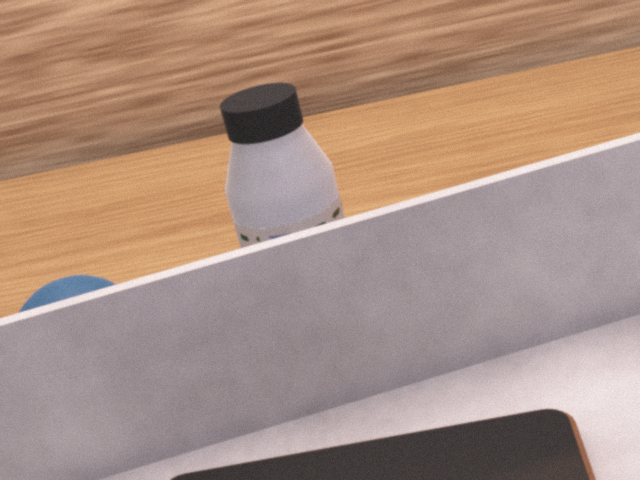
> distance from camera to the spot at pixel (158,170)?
709 mm
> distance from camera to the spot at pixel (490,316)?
419 mm
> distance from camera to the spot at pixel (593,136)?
604 mm
